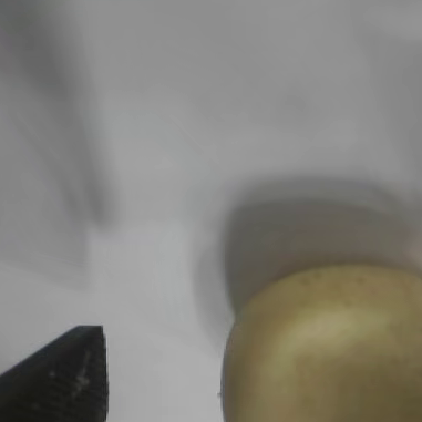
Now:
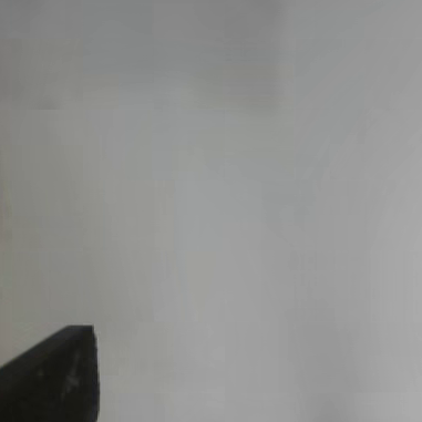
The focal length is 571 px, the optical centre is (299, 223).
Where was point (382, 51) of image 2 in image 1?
out of view
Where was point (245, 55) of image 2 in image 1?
out of view
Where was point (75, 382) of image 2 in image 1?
on the gripper
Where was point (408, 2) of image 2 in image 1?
out of view
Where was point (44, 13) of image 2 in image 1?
out of view
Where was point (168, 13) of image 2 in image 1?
out of view
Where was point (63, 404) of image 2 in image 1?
on the gripper
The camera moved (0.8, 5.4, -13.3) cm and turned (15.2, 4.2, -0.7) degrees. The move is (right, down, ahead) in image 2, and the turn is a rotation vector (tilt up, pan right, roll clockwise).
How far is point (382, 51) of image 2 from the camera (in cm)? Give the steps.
Match in image 1: out of view, so can't triangulate
Depth: about 25.5 cm
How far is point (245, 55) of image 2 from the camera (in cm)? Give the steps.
Match in image 1: out of view, so can't triangulate
Depth: about 25.5 cm
